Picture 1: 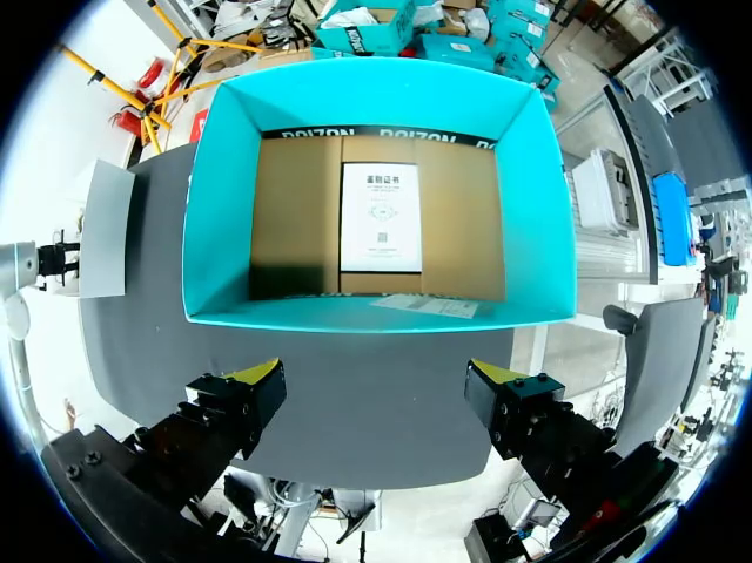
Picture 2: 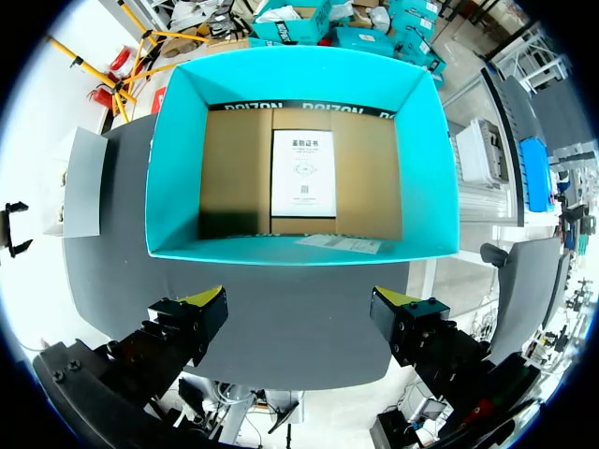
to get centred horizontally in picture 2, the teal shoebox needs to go right.
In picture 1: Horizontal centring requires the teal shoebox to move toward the right.
